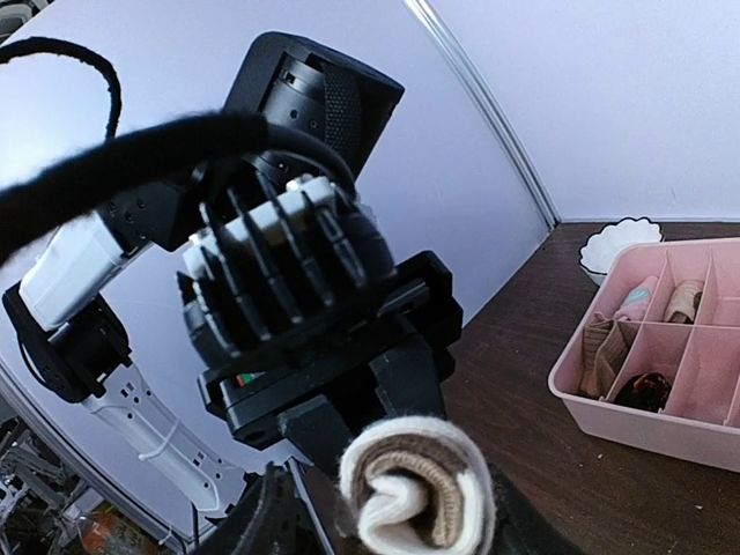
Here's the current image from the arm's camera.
**Question:** The pink tray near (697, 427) closer than 10 centimetres to the fingertips? Write 1 for yes and 0 for no.
**Answer:** 0

